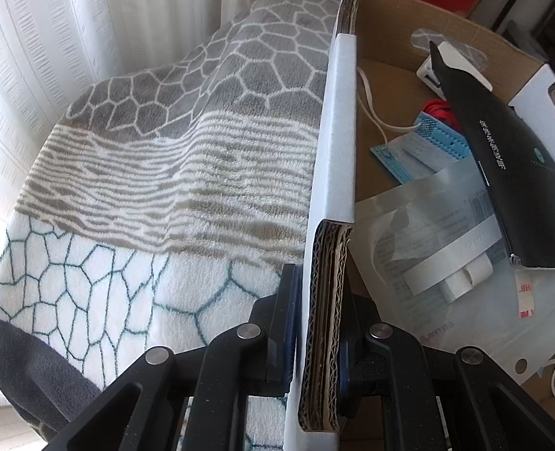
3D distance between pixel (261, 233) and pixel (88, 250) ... 5.6 inches
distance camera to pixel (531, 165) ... 4.7 inches
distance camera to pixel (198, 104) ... 8.2 inches
